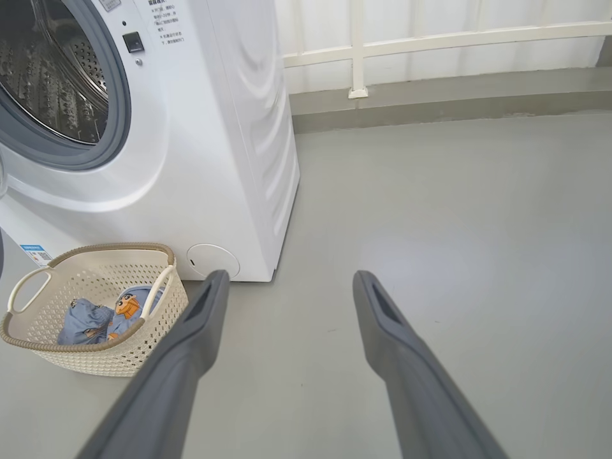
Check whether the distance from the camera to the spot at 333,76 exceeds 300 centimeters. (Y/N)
N
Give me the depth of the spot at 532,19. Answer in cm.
96.2 centimeters
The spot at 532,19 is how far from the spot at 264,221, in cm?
105.6 centimeters
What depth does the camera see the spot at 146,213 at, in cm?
51.9 centimeters
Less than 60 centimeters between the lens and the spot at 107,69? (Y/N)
Y
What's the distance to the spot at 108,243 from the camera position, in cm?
58.7 centimeters
